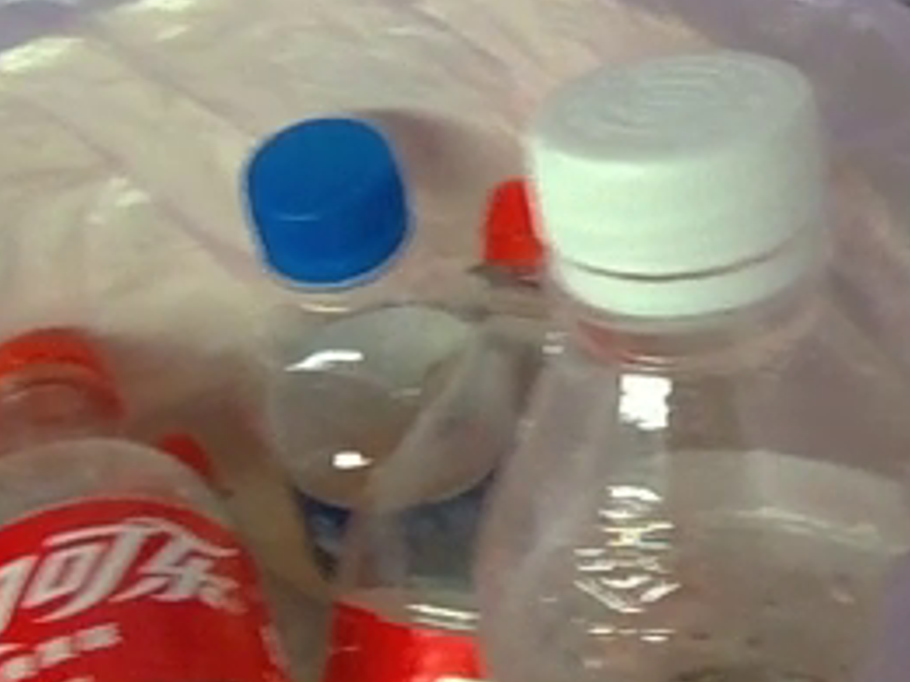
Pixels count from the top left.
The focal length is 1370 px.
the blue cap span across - 1.1 in
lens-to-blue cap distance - 9.8 in
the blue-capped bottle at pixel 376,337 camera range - 10.6 in
